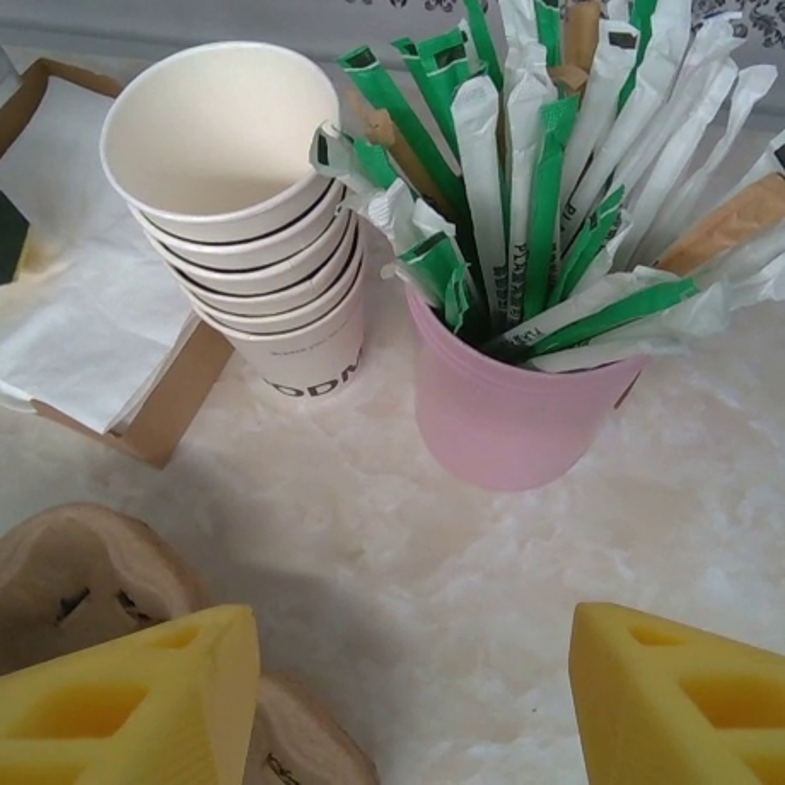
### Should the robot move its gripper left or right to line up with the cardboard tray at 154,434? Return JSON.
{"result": "left"}

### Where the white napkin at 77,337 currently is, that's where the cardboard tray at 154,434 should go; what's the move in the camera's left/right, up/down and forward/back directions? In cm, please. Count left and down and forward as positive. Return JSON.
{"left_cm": 4.5, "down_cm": -5.4, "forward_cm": 0.5}

